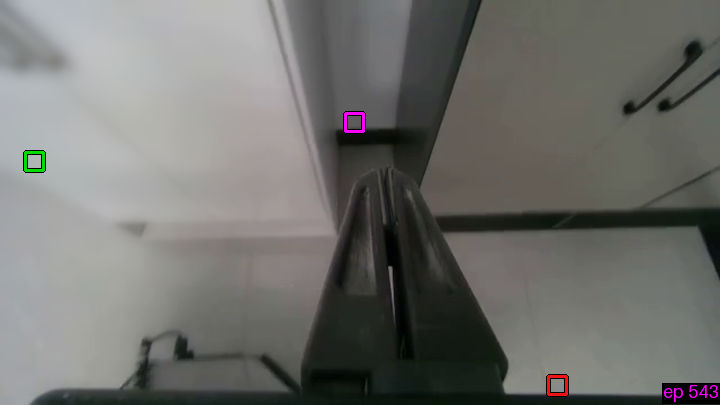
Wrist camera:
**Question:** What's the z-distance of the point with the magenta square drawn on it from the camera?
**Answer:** 112 cm

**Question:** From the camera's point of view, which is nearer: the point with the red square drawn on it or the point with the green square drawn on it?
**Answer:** the point with the green square drawn on it

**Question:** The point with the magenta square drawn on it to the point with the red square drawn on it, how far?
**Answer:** 91 cm

